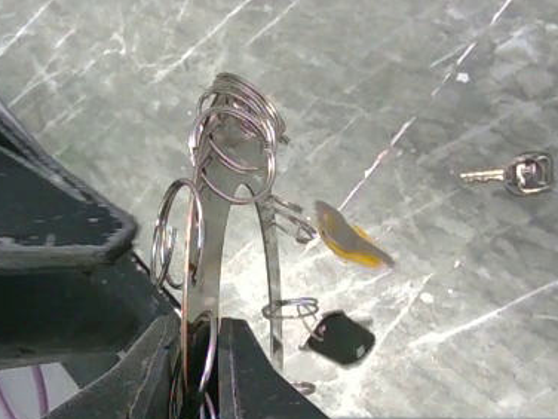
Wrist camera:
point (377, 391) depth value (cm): 42.6
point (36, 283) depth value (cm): 16.1
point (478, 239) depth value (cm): 41.0
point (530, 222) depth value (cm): 39.8
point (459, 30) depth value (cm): 43.0
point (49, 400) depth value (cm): 54.7
